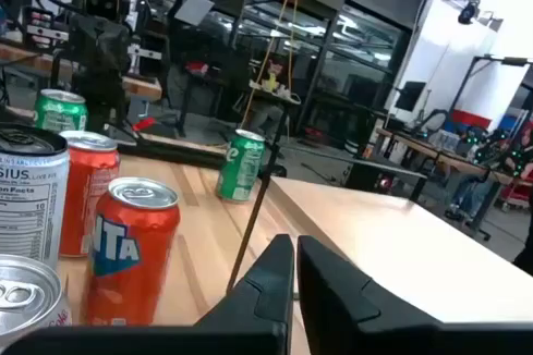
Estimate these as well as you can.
Query: If you want to line up with the red can located at (137, 216), is it a left or a right move? Use a full sentence.
Result: Relative to the end effector, the red can located at (137, 216) falls on the left.
Query: How do I get my jaws over to the silver can located at (12, 154)? Need all three directions. Use a full sentence.
Result: Getting the fingertips onto the silver can located at (12, 154) requires moving 15.2 cm left, 0.7 cm up and 9.4 cm forward.
Query: How far forward of the tool tip is the red can located at (137, 216), along the tool axis? Use a full sentence.
Result: Ignoring sideways offset, the red can located at (137, 216) is ahead of the fingertips along the gripper's axis by 14.0 cm.
